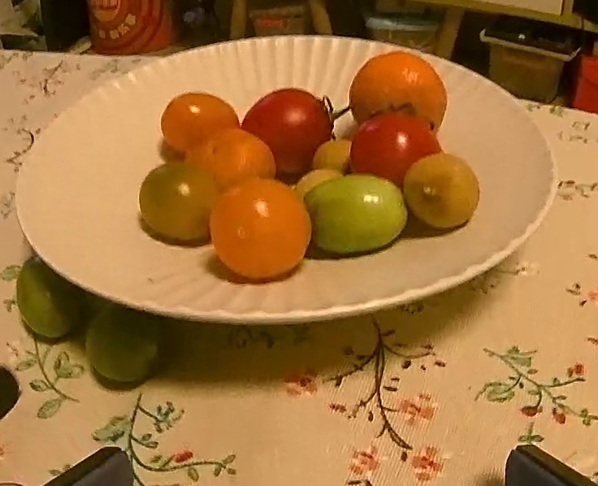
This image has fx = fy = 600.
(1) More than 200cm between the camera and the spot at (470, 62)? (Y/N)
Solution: N.
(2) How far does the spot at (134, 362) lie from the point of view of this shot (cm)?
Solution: Somewhere near 18cm.
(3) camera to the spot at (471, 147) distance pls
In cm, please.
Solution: That's 25cm.
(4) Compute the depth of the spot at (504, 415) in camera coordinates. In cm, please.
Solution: 17cm, roughly.
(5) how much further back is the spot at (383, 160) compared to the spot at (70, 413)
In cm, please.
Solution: Just about 3cm.
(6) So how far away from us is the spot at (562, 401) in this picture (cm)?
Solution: Its depth is about 17cm.
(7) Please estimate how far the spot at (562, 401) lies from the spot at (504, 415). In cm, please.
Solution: My estimate is 2cm.
